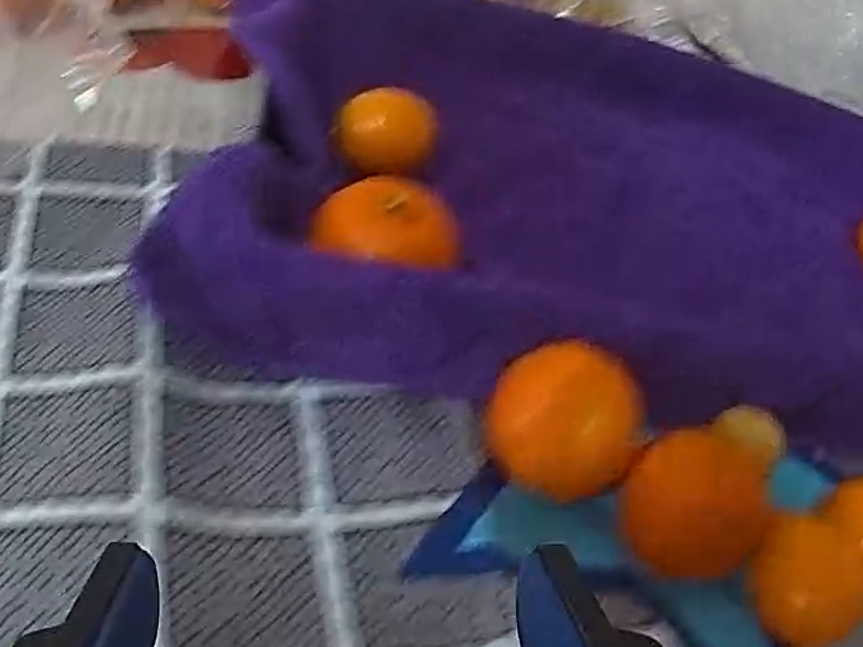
- If the photo were read like a map with north at the top, which of the bigger mandarin at pixel (384, 218) or the big orange at pixel (811, 582) would be further north?
= the bigger mandarin
- Sweeping your eyes across this photo in one direction, from which side, left or right, should you start so that the small orange at pixel (561, 427) is seen before the bigger mandarin at pixel (384, 218)?
= right
- If the image were rotated 180 degrees in its own plane, which side of the big orange at pixel (811, 582) would the bigger mandarin at pixel (384, 218) be on, right or left?
= right
- Which side of the image centre is crowded by the purple towel at pixel (661, 206), right or left?
= right
- A point further along the ray from the small orange at pixel (561, 427) past the big orange at pixel (811, 582) lies on which side of the big orange at pixel (811, 582), left or right?
= right
